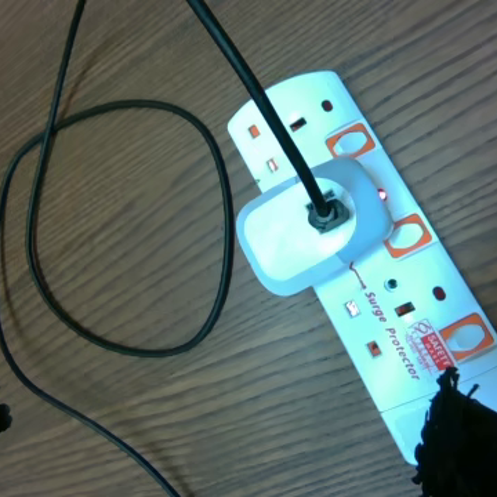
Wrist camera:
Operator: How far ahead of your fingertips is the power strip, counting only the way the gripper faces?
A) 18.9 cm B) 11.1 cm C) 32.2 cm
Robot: B
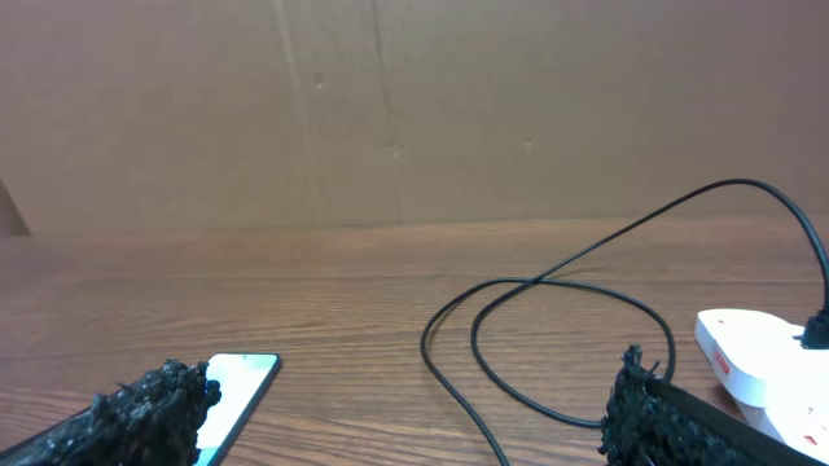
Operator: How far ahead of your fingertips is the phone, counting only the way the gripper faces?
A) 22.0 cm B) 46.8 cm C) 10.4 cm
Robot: A
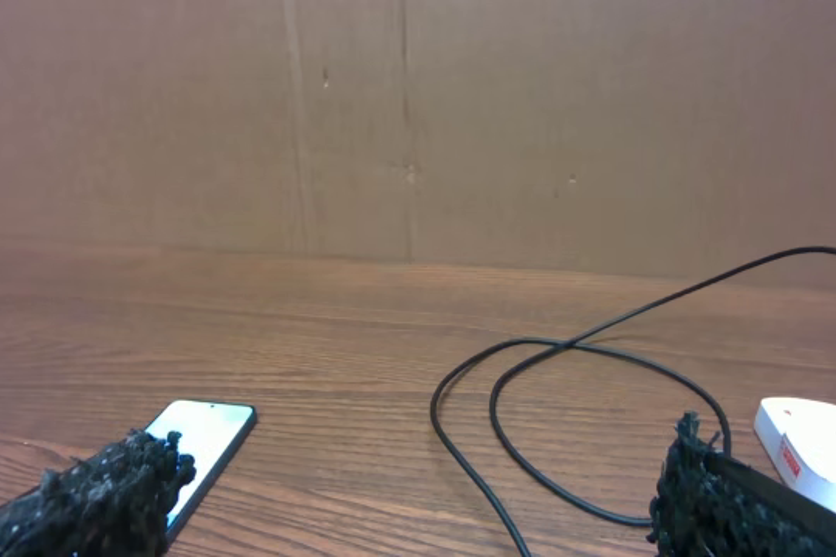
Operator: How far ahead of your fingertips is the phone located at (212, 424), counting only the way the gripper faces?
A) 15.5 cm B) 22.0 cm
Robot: B
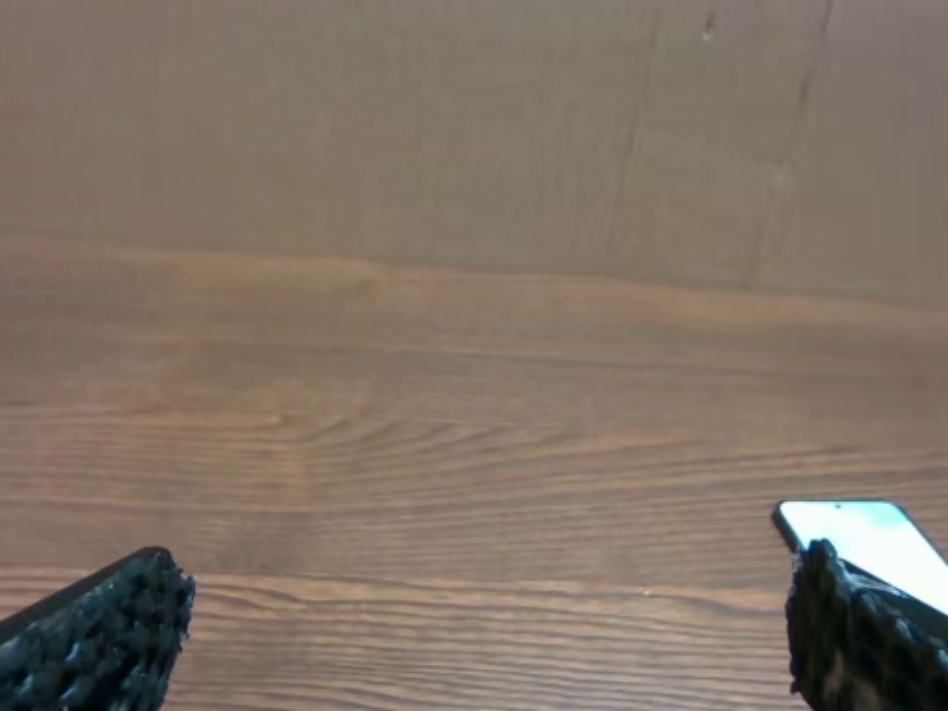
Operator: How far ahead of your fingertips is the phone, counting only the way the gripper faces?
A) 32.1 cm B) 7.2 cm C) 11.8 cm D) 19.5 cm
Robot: D
